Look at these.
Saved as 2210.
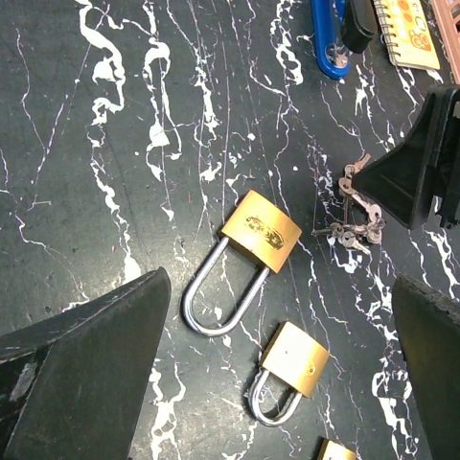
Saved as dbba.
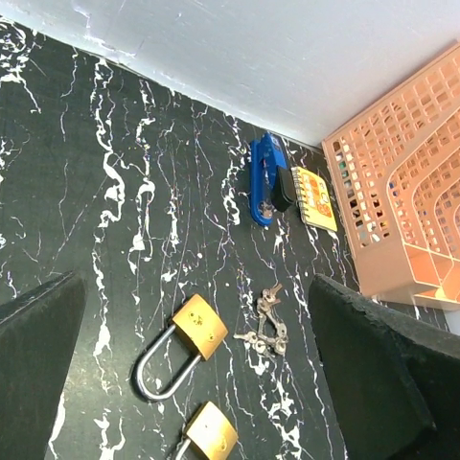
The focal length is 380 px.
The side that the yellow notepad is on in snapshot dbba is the right.
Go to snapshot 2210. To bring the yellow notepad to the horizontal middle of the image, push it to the left.
